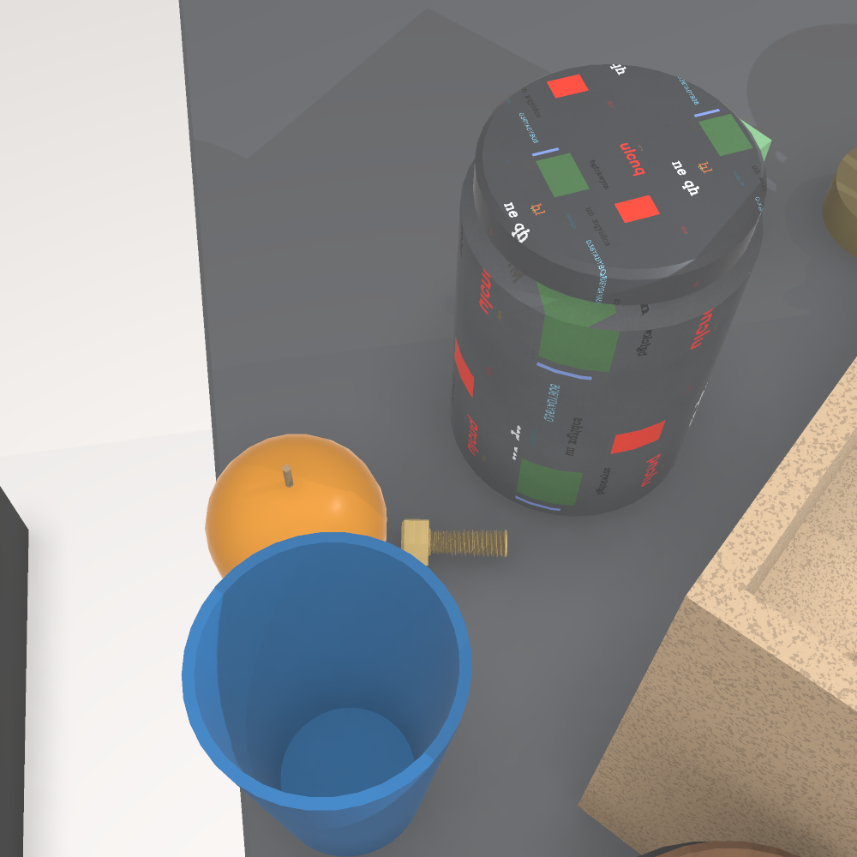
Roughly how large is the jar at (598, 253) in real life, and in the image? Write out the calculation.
Real span ≈ 15.4 cm
Edges: (513, 500), (661, 72)
Apparent span = √((661 - 513)² + (500 - 72)²) = 453 px
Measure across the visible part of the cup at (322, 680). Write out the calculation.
Real span ≈ 7.0 cm
Edges: (260, 805), (391, 544)
Apparent span = √((391 - 260)² + (805 - 544)²) = 292 px
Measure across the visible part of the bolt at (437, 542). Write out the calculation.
Real span ≈ 3.7 cm
Edges: (401, 541), (506, 545)
Apparent span = √((506 - 401)² + (545 - 541)²) = 105 px
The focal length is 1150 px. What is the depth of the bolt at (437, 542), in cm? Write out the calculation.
Distance from the camera = focal length × real span / apparent span = 1150 × 3.7 / 105 = 40.5 cm
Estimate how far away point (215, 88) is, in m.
0.533
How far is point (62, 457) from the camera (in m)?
1.163
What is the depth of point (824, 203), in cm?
49.5
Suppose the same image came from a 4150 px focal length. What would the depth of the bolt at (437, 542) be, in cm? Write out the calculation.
Distance from the camera = focal length × real span / apparent span = 4150 × 3.7 / 105 = 146.2 cm
